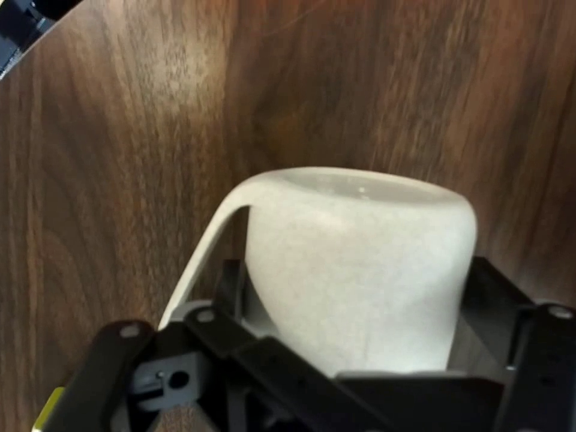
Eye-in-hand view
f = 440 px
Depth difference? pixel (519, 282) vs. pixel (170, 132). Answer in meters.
0.035 m
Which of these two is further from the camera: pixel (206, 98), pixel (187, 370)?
Pixel (206, 98)
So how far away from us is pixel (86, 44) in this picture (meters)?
0.175 m
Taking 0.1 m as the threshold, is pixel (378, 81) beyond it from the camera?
Yes
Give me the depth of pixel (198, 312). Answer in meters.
0.116 m
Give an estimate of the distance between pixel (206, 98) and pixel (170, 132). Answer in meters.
0.021 m
